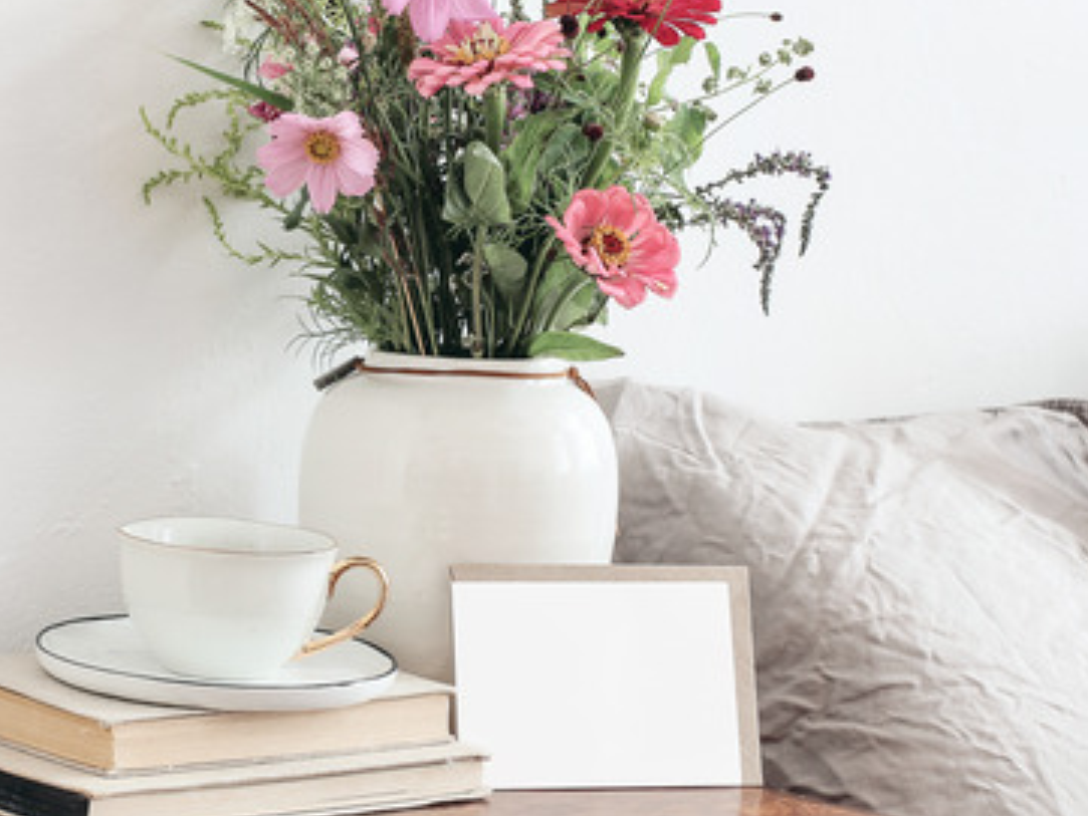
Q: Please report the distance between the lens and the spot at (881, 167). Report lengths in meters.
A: approximately 1.97m
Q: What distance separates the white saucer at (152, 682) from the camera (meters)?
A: approximately 1.39m
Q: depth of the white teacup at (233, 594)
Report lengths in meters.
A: approximately 1.39m
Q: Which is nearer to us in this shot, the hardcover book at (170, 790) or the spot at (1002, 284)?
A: the hardcover book at (170, 790)
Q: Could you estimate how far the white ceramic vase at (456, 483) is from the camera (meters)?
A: approximately 1.51m
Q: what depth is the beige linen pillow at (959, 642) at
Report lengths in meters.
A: approximately 1.64m
